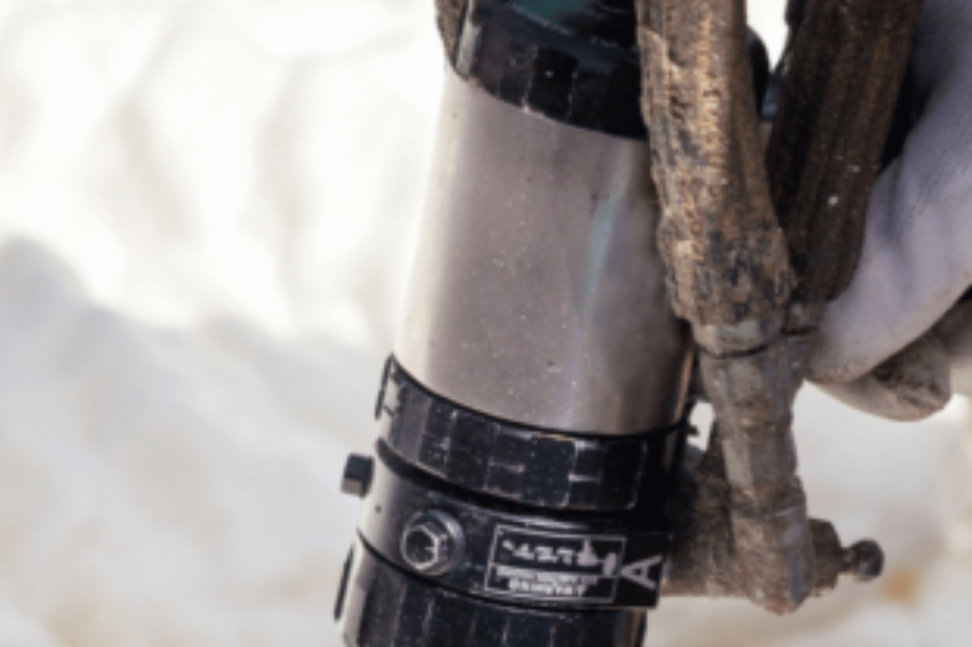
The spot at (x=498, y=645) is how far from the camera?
about 62.9 cm

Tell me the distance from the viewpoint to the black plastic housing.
about 62.4 cm

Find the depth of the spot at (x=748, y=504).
about 62.4 cm

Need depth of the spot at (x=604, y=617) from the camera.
about 63.9 cm

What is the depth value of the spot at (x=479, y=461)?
about 62.3 cm

